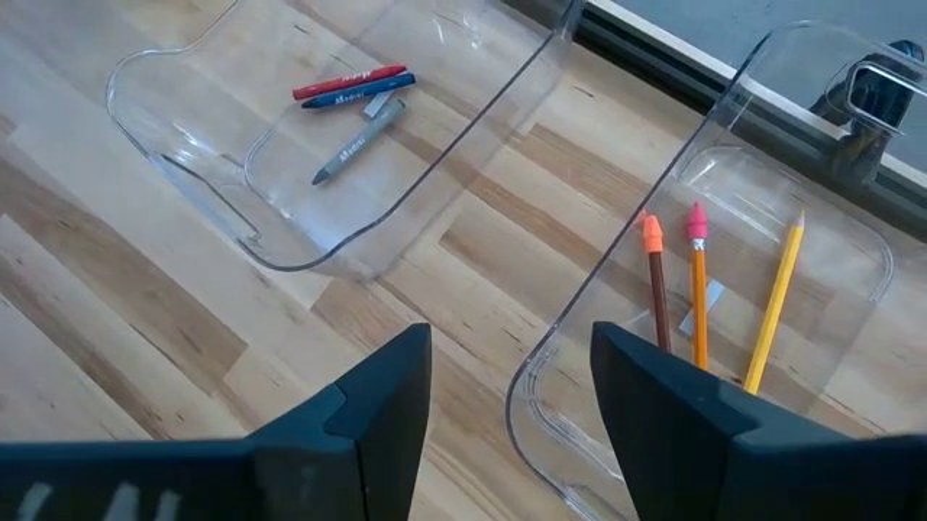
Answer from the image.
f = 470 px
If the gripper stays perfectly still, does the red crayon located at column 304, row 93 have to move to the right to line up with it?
yes

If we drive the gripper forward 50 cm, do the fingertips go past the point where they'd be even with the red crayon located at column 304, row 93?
yes

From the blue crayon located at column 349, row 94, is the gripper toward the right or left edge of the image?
right

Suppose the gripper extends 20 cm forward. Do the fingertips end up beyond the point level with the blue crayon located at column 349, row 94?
no

